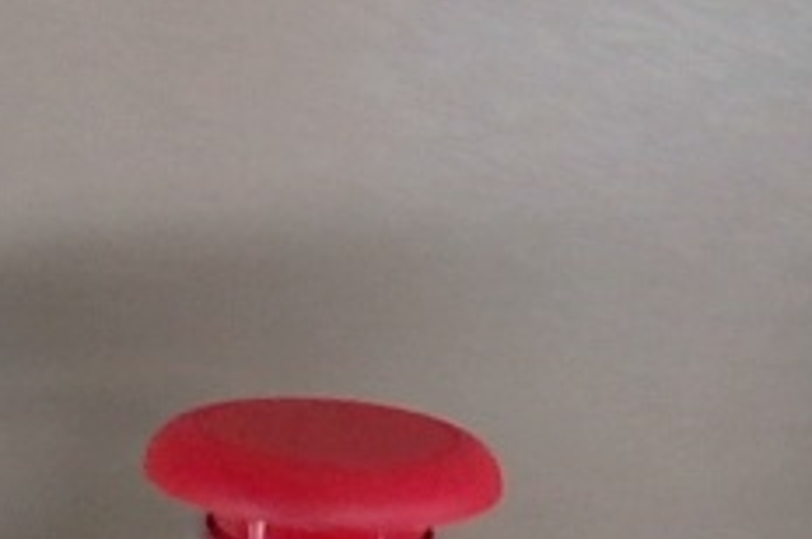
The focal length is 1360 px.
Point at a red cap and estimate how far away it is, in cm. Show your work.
Pixel: (320, 460)
Endpoints: (148, 476), (502, 476)
Size in the image = 502 − 148 = 354 px
Physical size ≈ 3.7 cm
Depth = focal length × physical size / size in the image = 1360 × 3.7 / 354 = 14.2 cm
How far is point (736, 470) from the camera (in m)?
0.28
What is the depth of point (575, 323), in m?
0.27
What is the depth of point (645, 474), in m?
0.28
